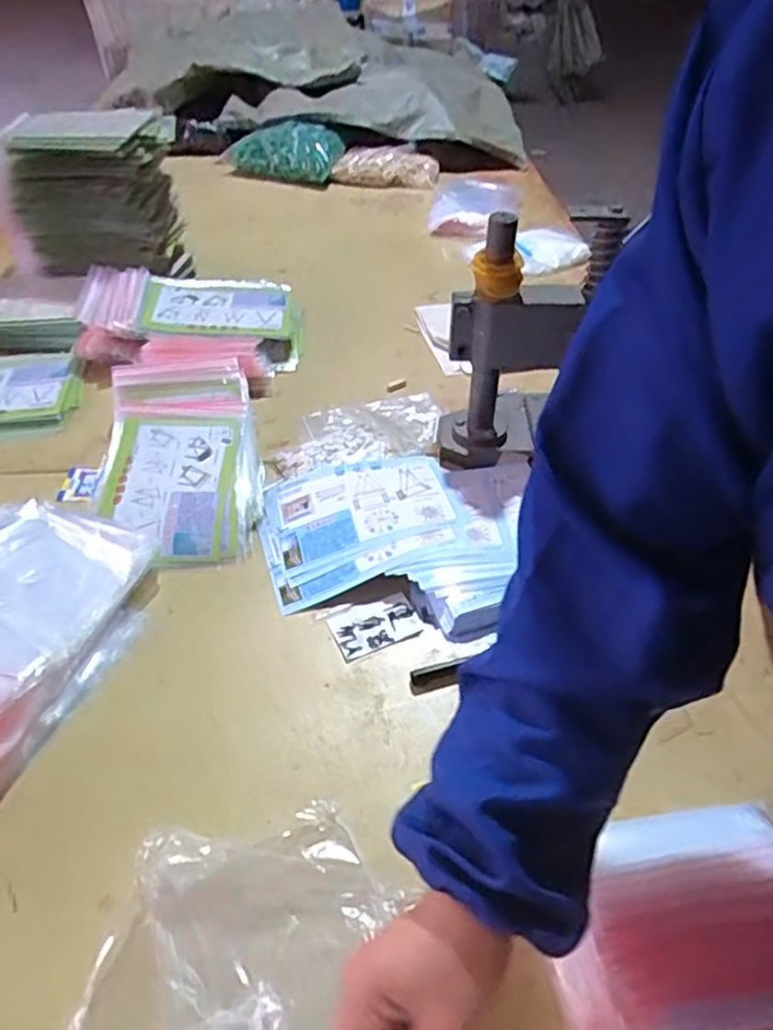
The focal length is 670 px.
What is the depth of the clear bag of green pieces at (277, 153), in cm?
153.7
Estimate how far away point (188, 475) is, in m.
0.771
